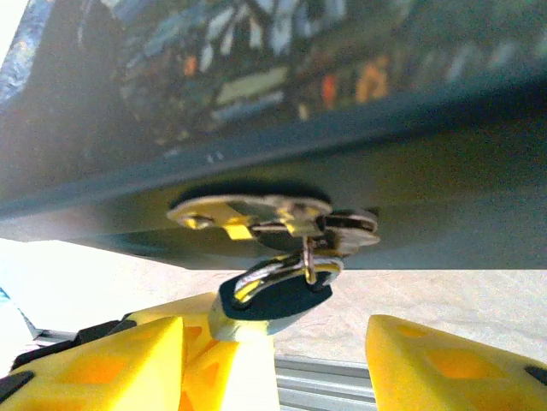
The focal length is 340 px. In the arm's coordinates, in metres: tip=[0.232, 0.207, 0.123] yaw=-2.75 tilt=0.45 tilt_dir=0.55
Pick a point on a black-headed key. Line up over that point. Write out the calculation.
Black-headed key: at (273, 295)
Going straight down, the gripper lands at: (364, 173)
Gap right in the image ≈ -0.001 m
Gap up in the image ≈ 0.014 m (measured in the arm's xy plane; from this camera angle, the point appears below the landing spot)
Image right, in the arm's axes = (cos(yaw), sin(yaw)) = (cos(-2.75), sin(-2.75)) = (-0.924, -0.382)
Image up, in the arm's axes = (-sin(yaw), cos(yaw)) = (0.382, -0.924)
Move = gap right · image right + gap up · image up = -0.001 · (-0.924, -0.382) + 0.014 · (0.382, -0.924) = (0.006, -0.013) m
New position = tip + move = (0.232, 0.207) + (0.006, -0.013) = (0.238, 0.194) m
Length of the move = √(0.006² + (-0.013)²) = 0.014 m
Lined up to begin with (within 0.02 m)? 0.014 < 0.02, so yes
